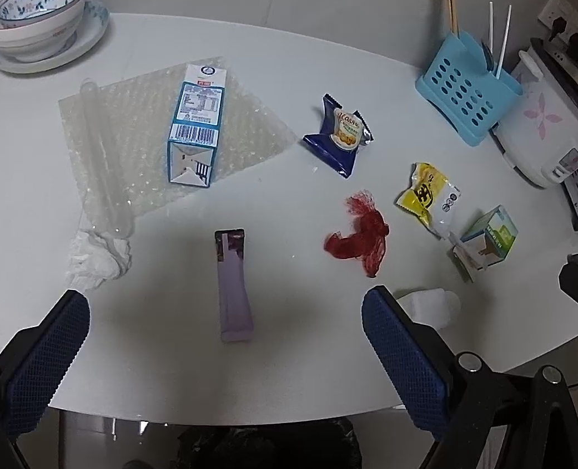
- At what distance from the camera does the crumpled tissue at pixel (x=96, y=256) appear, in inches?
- ~10 inches
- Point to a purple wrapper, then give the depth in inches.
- (x=234, y=286), 12 inches
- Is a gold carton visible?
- no
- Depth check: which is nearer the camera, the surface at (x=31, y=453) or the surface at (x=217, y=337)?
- the surface at (x=217, y=337)
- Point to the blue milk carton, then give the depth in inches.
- (x=199, y=126), 11 inches
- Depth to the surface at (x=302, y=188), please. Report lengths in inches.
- ~14 inches
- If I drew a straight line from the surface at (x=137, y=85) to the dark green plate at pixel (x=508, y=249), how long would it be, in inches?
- I'd need a view that shows the dark green plate, and this one doesn't.
